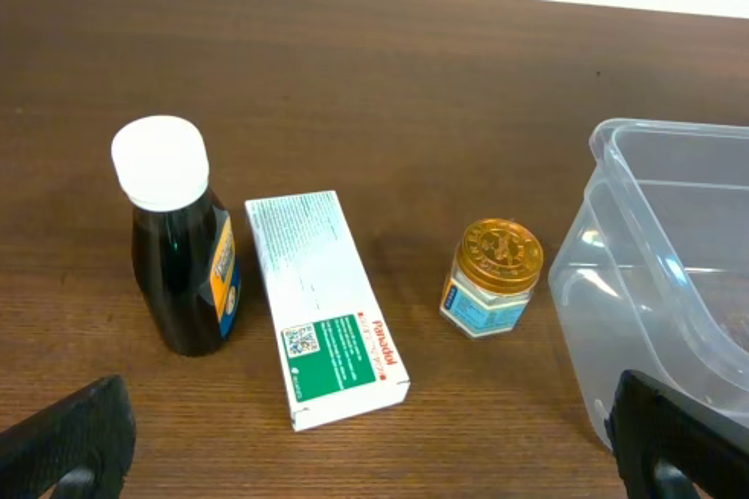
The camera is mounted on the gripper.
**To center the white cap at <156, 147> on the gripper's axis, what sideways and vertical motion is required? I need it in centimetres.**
Left 7.5 cm; up 2.1 cm

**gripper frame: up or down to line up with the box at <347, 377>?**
Down

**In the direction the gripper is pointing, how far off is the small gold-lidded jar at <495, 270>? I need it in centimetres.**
12.3 cm

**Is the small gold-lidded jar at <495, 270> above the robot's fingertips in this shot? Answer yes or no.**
Yes

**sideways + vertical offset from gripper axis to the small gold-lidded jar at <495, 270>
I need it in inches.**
Right 2.2 in; down 1.8 in

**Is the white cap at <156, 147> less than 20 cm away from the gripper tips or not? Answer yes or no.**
Yes

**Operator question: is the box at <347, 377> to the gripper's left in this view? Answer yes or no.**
Yes

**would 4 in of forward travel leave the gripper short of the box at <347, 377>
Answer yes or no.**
No

